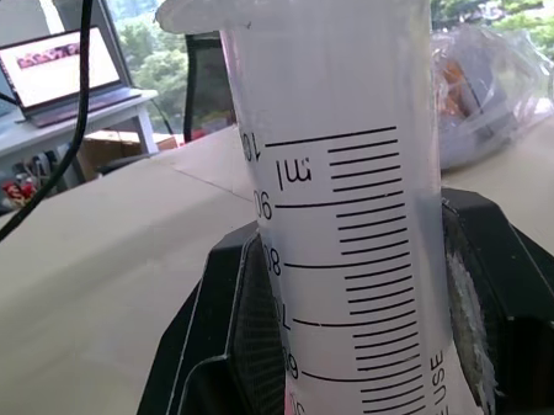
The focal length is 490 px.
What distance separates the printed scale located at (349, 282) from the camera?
~77 mm.
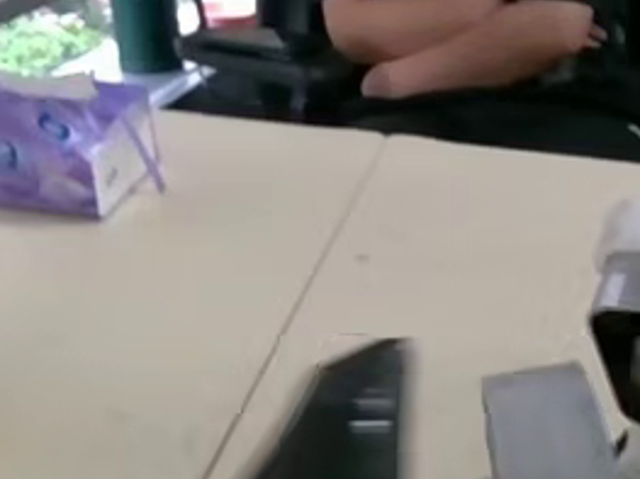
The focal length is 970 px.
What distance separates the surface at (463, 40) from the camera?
~1121 mm.
